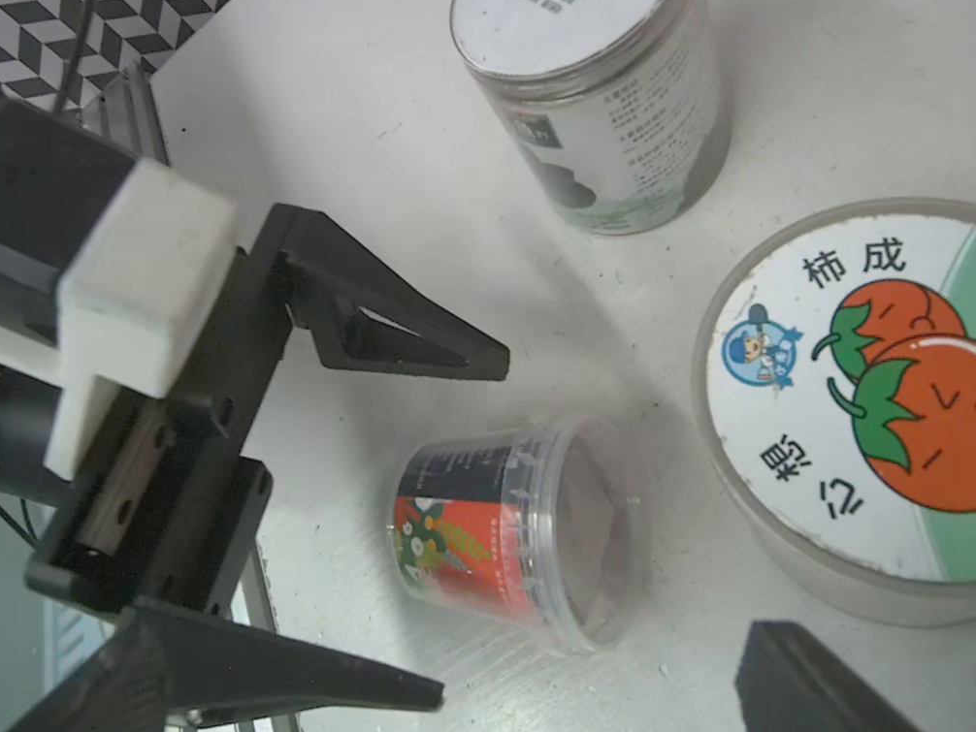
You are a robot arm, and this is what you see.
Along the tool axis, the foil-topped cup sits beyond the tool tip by 8.1 centimetres.
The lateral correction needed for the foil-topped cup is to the right.
